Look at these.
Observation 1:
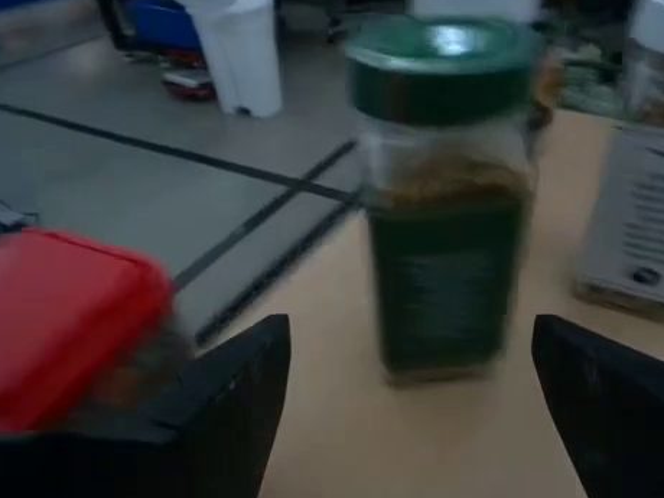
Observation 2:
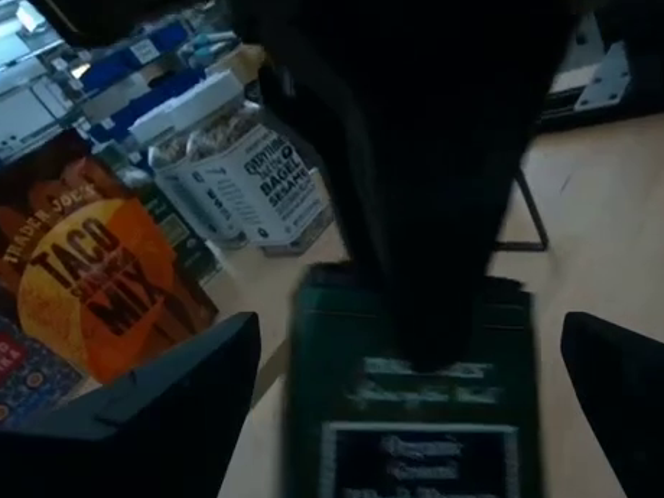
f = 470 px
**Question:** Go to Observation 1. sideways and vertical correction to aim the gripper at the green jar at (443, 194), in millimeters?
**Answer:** 7 millimetres to the right, then 31 millimetres up

